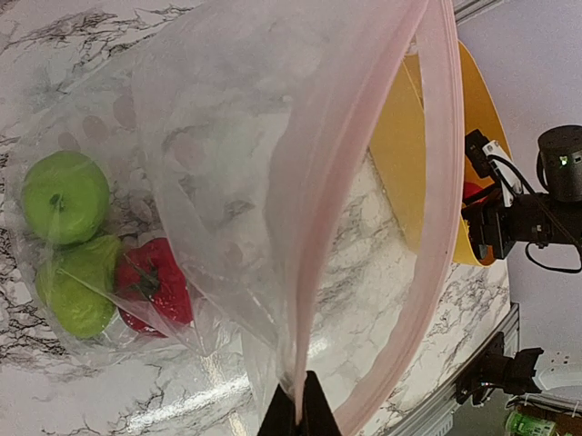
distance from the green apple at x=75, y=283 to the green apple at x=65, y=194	0.069 m.
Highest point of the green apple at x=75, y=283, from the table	0.052 m.
